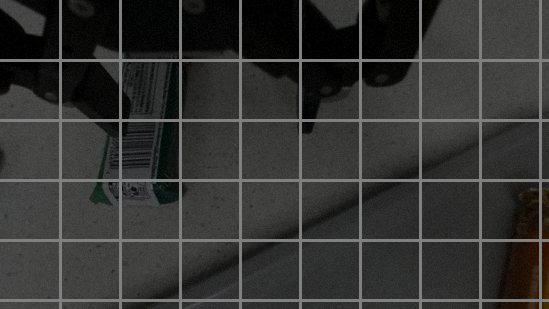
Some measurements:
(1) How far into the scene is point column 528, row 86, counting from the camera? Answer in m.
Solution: about 0.231 m
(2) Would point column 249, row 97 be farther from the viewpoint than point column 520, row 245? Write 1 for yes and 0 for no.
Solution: 1
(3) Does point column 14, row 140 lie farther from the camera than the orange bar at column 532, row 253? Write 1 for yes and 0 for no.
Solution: 1
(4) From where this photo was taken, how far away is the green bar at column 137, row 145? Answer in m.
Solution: about 0.193 m
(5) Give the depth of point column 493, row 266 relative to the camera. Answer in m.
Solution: about 0.180 m
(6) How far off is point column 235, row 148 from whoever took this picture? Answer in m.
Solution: about 0.215 m
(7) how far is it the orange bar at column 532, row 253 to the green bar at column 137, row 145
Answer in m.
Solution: about 0.228 m
